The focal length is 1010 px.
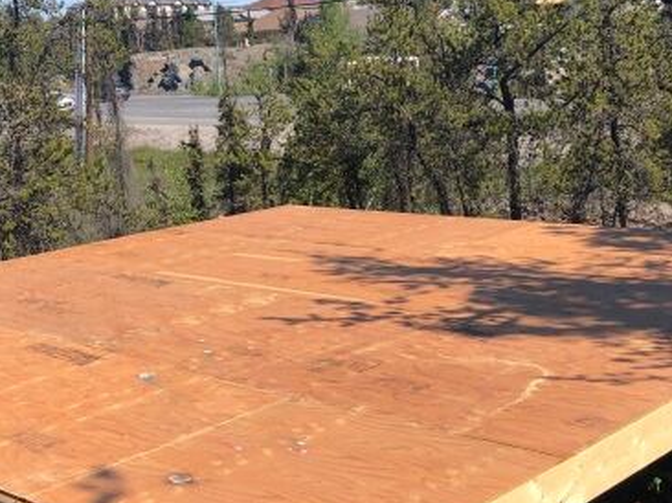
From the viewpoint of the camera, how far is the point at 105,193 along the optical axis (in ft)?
51.2

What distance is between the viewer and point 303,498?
3.12 metres

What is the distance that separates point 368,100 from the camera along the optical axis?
1367 centimetres

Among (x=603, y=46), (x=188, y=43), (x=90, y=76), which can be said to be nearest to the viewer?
(x=603, y=46)

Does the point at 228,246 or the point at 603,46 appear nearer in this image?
the point at 228,246

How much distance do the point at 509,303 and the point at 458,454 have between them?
2259mm

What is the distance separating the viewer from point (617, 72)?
1286 cm

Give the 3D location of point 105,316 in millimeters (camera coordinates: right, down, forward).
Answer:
(-1299, 370, 5698)

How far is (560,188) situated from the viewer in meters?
13.6

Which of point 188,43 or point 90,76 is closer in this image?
point 90,76

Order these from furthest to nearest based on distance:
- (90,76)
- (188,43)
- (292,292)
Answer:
(188,43), (90,76), (292,292)

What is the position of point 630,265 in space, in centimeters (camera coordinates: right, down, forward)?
(191, 9, 660)

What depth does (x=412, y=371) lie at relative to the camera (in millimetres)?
4389

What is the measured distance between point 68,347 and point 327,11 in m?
51.8

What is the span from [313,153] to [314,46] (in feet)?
37.7

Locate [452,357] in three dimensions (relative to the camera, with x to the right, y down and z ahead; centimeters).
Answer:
(53, 48, 458)

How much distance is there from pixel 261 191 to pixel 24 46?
395 centimetres

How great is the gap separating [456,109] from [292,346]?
8855 mm

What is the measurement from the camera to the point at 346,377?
14.3ft

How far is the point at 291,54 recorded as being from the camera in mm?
45706

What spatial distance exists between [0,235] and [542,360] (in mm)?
10310

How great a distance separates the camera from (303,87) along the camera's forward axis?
14.5 metres

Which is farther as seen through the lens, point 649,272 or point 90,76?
point 90,76
